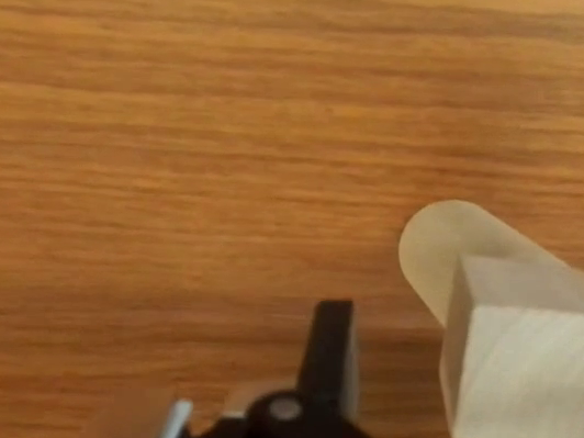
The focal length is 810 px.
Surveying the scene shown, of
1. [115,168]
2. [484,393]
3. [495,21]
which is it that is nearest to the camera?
[484,393]

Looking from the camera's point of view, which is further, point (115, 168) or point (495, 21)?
point (115, 168)

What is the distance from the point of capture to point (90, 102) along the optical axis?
0.24m

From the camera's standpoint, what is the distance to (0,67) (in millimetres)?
242

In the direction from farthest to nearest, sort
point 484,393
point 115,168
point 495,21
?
point 115,168 → point 495,21 → point 484,393

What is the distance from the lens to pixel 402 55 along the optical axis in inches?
8.96

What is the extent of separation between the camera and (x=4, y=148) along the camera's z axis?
0.25 meters

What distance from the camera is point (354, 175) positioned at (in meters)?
0.24

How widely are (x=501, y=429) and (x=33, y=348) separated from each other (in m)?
0.17

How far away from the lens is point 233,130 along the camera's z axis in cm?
23.8

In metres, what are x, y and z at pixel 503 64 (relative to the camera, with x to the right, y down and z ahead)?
(0.060, -0.044, 0.225)

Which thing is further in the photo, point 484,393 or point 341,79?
point 341,79

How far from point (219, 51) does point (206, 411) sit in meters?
0.11

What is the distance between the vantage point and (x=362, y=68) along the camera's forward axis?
230 mm

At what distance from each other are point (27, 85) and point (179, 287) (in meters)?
0.07

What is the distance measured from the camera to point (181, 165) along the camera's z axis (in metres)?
0.24

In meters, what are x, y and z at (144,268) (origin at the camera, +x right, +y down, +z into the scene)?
(-0.043, 0.015, 0.251)

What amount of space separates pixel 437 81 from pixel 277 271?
74 millimetres

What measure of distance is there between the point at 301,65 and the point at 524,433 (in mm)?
128

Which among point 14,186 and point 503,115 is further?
point 14,186

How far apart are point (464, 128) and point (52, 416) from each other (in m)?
0.16

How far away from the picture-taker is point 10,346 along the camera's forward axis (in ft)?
0.86

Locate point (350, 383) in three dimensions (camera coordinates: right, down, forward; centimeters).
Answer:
(1.0, 2.9, 14.3)
